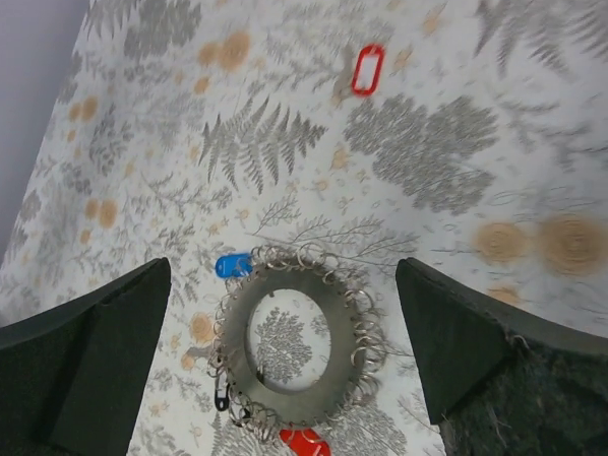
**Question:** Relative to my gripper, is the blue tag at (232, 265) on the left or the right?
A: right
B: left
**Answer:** B

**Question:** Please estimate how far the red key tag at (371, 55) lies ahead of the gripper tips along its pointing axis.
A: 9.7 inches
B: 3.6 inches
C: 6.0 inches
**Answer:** A

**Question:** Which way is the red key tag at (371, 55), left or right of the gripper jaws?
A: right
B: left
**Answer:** A

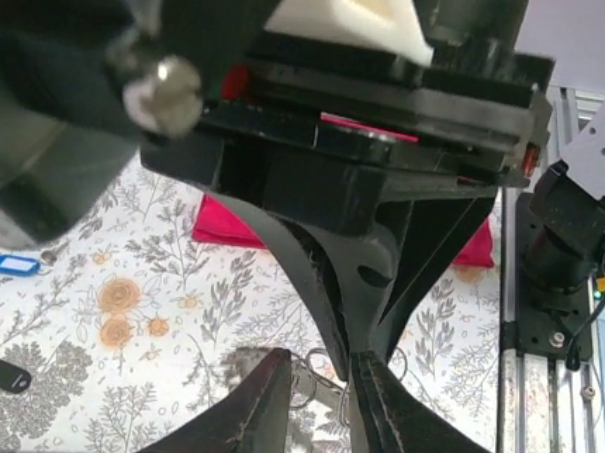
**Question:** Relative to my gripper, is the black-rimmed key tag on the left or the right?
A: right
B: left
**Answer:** B

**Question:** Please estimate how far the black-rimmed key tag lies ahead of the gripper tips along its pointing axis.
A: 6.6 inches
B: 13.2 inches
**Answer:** A

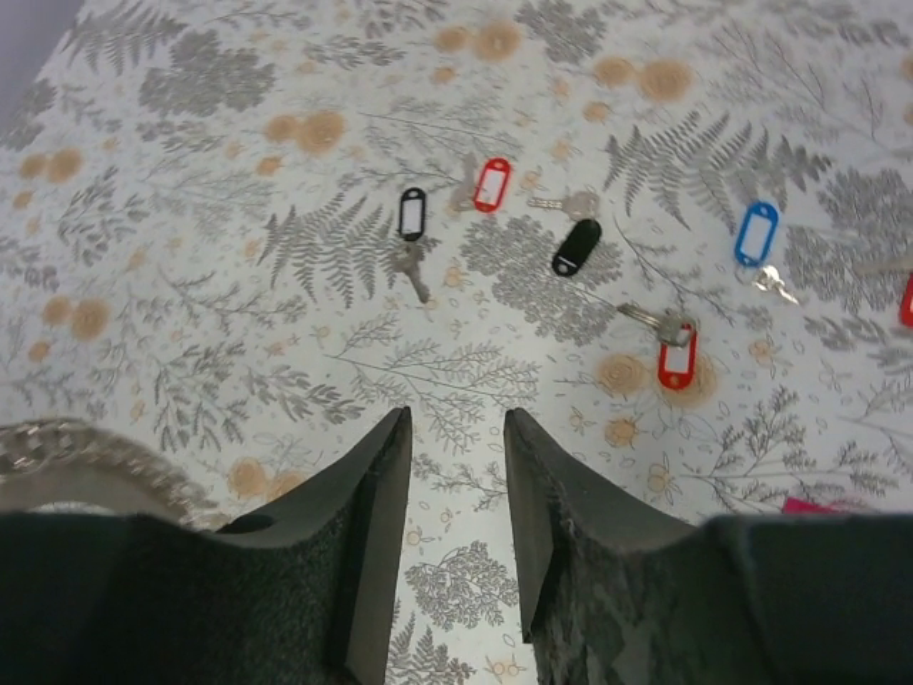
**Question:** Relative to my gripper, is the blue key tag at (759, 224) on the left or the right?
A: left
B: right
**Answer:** B

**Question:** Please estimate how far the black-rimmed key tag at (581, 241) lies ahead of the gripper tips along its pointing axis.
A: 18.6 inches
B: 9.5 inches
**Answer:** B

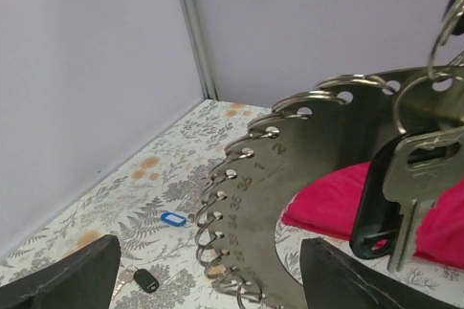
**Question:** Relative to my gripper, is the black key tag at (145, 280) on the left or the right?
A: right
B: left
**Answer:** B

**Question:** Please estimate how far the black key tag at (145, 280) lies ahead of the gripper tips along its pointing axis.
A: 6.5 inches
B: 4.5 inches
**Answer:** A

